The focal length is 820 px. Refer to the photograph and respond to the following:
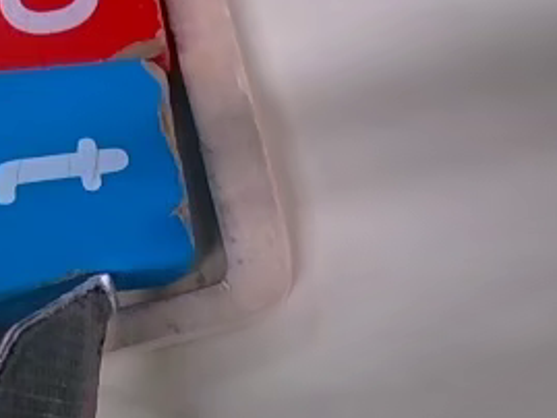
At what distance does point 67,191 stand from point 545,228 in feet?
0.22

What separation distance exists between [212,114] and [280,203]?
0.02 metres

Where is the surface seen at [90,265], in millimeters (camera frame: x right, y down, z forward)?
(-23, 7, 102)

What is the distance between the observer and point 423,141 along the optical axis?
0.397ft

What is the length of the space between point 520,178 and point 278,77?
3.9 cm

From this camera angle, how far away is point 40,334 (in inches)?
3.09

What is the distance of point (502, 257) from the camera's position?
4.52 inches

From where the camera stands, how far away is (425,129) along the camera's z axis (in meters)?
0.12

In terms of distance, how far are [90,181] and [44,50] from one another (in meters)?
0.02

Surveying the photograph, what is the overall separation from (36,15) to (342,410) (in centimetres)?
6.9

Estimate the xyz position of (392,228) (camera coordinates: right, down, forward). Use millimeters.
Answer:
(16, 3, 117)

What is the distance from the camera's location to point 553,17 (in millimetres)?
127

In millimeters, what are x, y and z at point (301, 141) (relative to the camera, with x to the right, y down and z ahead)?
(3, -10, 121)

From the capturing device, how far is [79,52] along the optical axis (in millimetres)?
114

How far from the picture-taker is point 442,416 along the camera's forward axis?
0.11 m

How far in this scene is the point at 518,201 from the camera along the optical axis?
117mm

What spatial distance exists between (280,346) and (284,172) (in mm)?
25

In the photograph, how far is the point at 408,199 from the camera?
4.66 inches
